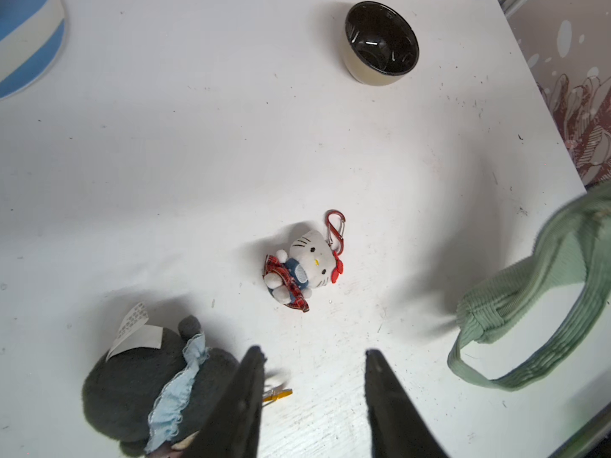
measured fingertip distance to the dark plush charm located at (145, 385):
17cm
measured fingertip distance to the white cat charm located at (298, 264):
19cm
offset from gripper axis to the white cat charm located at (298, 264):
2cm to the left; 10cm down
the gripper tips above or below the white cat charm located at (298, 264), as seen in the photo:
below
